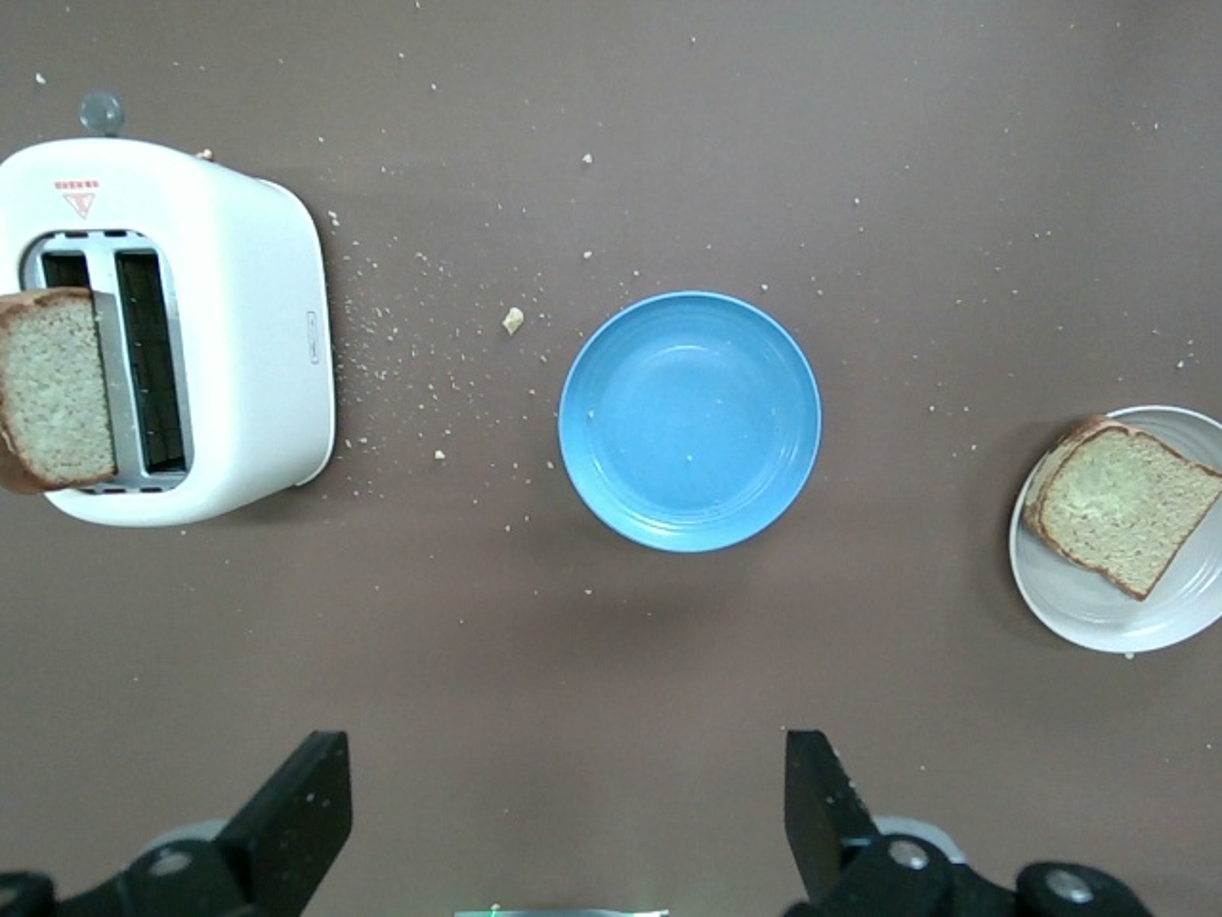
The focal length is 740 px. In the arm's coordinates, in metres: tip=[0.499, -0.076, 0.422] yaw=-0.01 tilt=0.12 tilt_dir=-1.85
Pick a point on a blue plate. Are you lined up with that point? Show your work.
Blue plate: pixel (690, 402)
Going straight down, the gripper lands at: (622, 434)
Error right in the picture ≈ 0.054 m
Error up in the picture ≈ 0.025 m
Picture right, in the arm's axes = (cos(yaw), sin(yaw)) = (cos(-0.01), sin(-0.01)) = (1.000, -0.010)
Picture up, in the arm's axes = (-sin(yaw), cos(yaw)) = (0.010, 1.000)
Move = error right · picture right + error up · picture up = 0.054 · (1.000, -0.010) + 0.025 · (0.010, 1.000) = (0.054, 0.024) m
New position = tip + move = (0.499, -0.076) + (0.054, 0.024) = (0.553, -0.052) m
Distance to move = √(0.054² + 0.024²) = 0.059 m
Lined up (within 0.02 m)? 0.059 ≥ 0.02, so no
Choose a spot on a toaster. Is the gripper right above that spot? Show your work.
Toaster: pixel (197, 256)
Going straight down, the gripper lands at: (622, 434)
Error right in the picture ≈ -0.233 m
Error up in the picture ≈ 0.129 m
Picture right, in the arm's axes = (cos(yaw), sin(yaw)) = (cos(-0.01), sin(-0.01)) = (1.000, -0.010)
Picture up, in the arm's axes = (-sin(yaw), cos(yaw)) = (0.010, 1.000)
Move = error right · picture right + error up · picture up = -0.233 · (1.000, -0.010) + 0.129 · (0.010, 1.000) = (-0.232, 0.131) m
New position = tip + move = (0.499, -0.076) + (-0.232, 0.131) = (0.267, 0.055) m
Distance to move = √((-0.232)² + 0.131²) = 0.266 m
Lined up (within 0.02 m)? 0.266 ≥ 0.02, so no
